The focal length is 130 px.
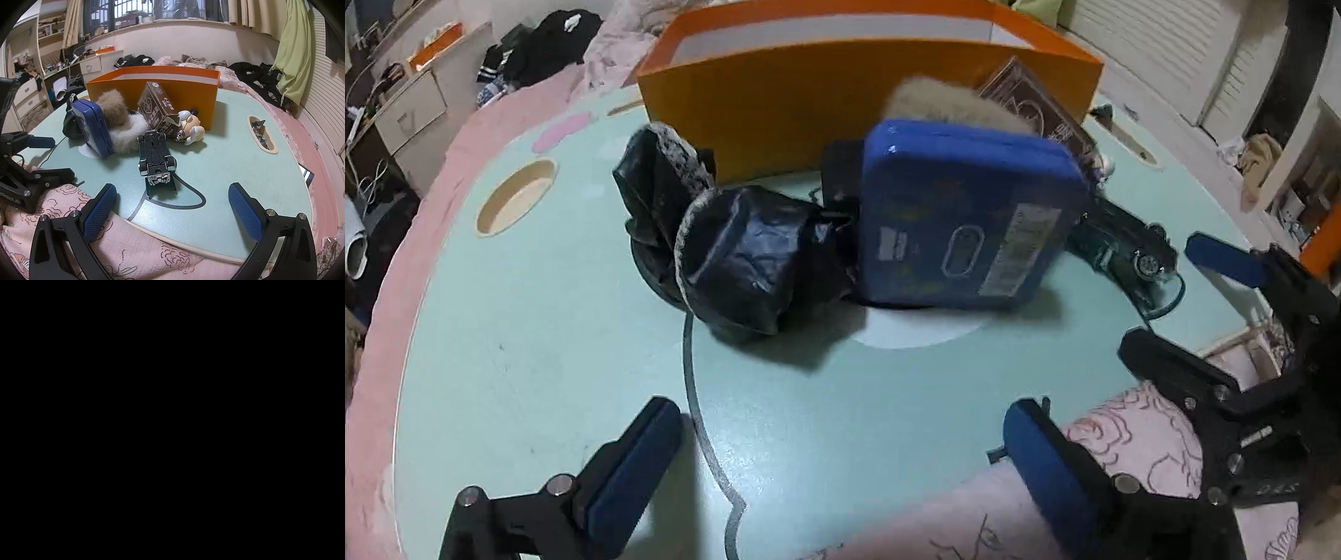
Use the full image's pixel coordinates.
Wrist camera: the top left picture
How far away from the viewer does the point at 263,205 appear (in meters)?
0.11

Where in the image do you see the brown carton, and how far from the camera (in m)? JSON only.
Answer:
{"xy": [157, 107], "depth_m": 0.148}

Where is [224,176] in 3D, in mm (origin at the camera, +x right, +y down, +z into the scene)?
(63, 33, 144)

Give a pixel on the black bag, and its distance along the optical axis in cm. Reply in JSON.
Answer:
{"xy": [70, 127], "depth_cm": 17.1}

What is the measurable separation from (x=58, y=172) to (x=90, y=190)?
4.5 cm

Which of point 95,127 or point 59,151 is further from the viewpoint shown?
point 59,151

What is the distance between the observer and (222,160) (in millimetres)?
161

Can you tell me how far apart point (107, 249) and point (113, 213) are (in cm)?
3.7

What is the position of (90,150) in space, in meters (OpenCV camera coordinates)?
(-0.121, 0.004, 0.178)

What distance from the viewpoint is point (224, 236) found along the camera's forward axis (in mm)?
94

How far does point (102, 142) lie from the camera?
14.6cm

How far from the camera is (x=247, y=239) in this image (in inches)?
3.40

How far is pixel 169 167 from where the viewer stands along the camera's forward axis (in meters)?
0.12

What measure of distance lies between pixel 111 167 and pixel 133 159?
3.1 cm

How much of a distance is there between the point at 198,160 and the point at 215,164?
0.89 inches

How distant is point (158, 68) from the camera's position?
10.47 inches

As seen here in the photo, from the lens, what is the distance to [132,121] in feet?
0.55

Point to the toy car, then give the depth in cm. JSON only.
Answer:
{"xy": [155, 155], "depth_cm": 13.0}

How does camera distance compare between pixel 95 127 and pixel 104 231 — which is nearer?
pixel 104 231

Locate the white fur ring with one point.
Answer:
(129,133)

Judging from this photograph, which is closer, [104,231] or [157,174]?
[104,231]

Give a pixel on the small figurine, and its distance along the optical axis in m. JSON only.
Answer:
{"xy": [191, 127], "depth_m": 0.164}
